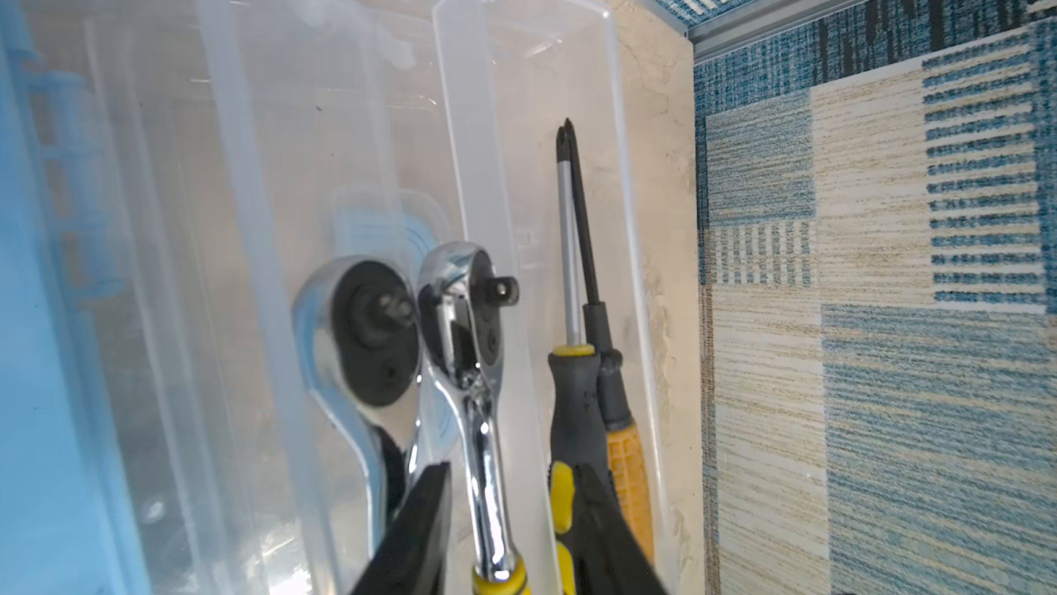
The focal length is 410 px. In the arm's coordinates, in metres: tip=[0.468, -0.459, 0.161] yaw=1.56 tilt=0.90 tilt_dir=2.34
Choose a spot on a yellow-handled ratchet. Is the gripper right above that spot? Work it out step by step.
Yellow-handled ratchet: pixel (475, 381)
Going straight down, the gripper lands at: (464, 471)
Gap right in the image ≈ 0.000 m
Gap up in the image ≈ 0.021 m
Image right, in the arm's axes = (cos(yaw), sin(yaw)) = (cos(1.56), sin(1.56)) = (0.011, 1.000)
Image up, in the arm's axes = (-sin(yaw), cos(yaw)) = (-1.000, 0.011)
Move = gap right × image right + gap up × image up = 0.000 × (0.011, 1.000) + 0.021 × (-1.000, 0.011) = (-0.021, 0.000) m
Target = tip + move = (0.468, -0.459) + (-0.021, 0.000) = (0.447, -0.459) m
Distance to move = √((-0.021)² + 0.000²) = 0.021 m
Lined up (within 0.02 m)? 0.021 ≥ 0.02, so no
